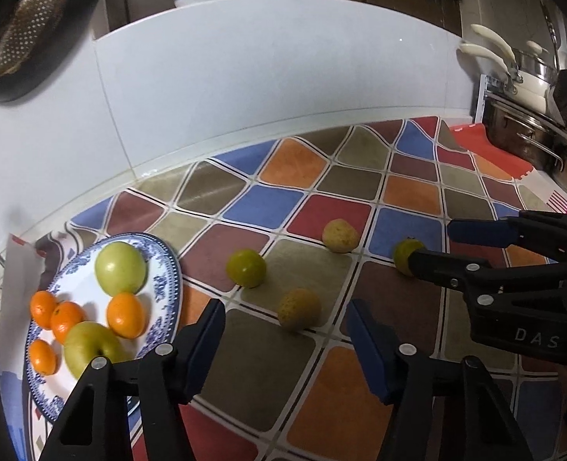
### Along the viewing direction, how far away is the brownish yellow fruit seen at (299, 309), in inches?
Estimated at 5.4 inches.

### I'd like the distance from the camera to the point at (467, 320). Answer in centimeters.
Its depth is about 12.5 centimeters.

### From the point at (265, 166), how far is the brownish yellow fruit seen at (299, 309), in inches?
7.8 inches or so.

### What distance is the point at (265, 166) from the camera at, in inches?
The camera is 11.3 inches from the point at (265, 166).

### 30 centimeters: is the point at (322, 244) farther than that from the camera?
no

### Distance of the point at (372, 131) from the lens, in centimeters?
Approximately 31.0 centimeters.

